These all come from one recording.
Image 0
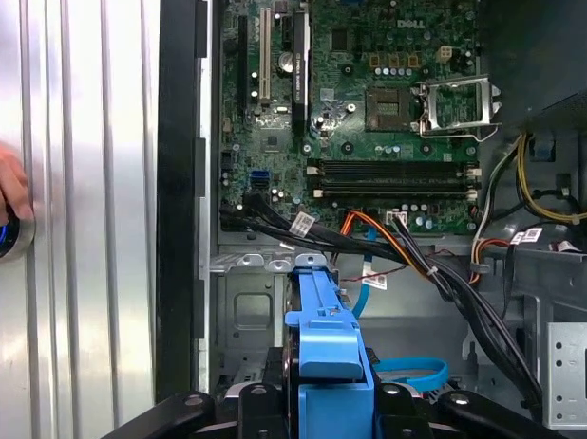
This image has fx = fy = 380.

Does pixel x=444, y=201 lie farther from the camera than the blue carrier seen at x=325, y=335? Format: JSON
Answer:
{"answer": true}
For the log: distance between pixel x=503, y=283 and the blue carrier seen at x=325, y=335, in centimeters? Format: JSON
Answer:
{"answer_cm": 23.3}
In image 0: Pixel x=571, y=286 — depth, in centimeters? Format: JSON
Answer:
{"answer_cm": 24.1}
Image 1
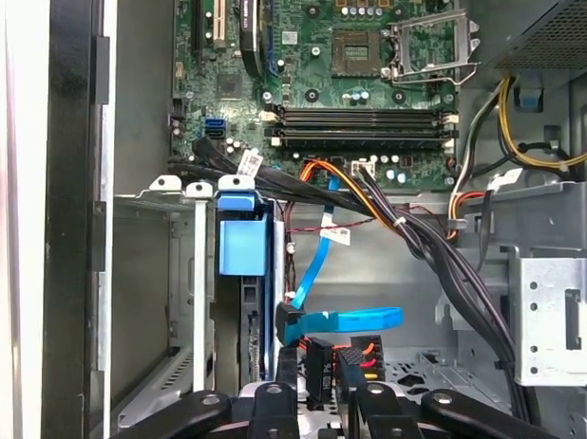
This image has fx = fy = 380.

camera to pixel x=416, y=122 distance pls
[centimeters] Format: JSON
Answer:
{"answer_cm": 31.9}
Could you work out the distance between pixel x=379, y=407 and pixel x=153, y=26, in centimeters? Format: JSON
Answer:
{"answer_cm": 29.2}
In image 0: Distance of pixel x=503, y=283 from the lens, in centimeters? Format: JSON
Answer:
{"answer_cm": 29.3}
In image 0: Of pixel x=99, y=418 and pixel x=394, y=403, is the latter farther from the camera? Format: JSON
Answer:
{"answer": false}
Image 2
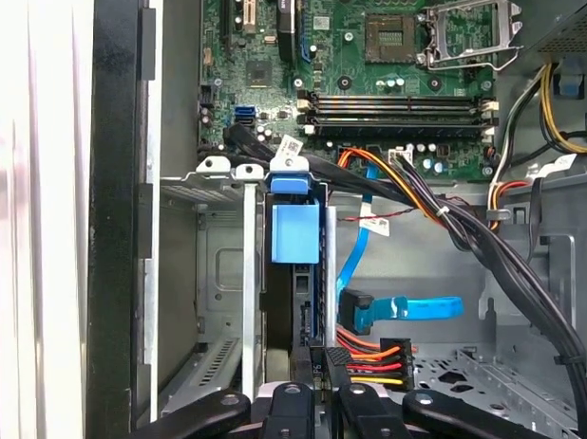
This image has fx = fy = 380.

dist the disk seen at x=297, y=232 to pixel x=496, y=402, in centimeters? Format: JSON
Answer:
{"answer_cm": 17.7}
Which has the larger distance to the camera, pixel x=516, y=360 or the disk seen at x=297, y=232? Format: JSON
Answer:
{"answer": "pixel x=516, y=360"}
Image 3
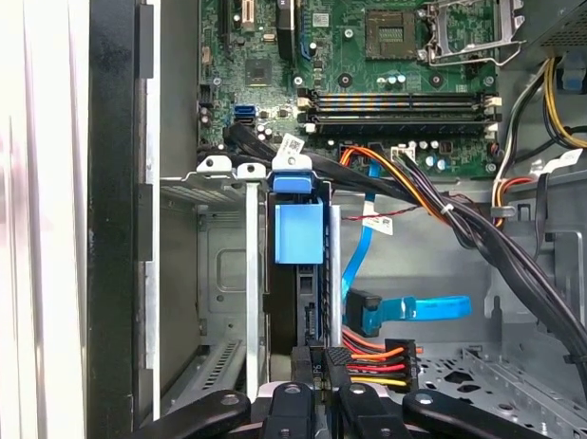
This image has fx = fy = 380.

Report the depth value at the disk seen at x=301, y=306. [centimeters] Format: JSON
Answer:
{"answer_cm": 17.1}
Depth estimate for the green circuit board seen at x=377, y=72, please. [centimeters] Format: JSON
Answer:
{"answer_cm": 31.2}
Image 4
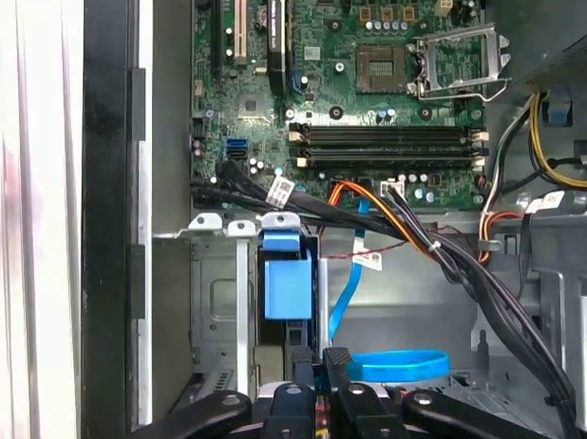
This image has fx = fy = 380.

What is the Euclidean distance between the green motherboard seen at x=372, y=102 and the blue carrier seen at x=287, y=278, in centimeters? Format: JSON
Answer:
{"answer_cm": 20.5}
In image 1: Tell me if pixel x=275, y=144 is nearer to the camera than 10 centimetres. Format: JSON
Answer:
{"answer": false}
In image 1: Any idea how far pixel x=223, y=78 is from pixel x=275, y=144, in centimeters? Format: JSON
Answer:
{"answer_cm": 8.1}
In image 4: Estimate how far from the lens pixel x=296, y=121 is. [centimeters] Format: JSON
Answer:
{"answer_cm": 31.6}
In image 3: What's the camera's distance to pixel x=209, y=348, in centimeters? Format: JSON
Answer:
{"answer_cm": 31.9}
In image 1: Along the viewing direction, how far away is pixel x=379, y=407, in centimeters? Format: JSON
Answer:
{"answer_cm": 9.9}
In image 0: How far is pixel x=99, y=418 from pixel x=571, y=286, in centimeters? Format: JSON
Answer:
{"answer_cm": 42.5}
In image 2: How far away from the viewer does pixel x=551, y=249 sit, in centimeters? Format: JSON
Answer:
{"answer_cm": 24.9}
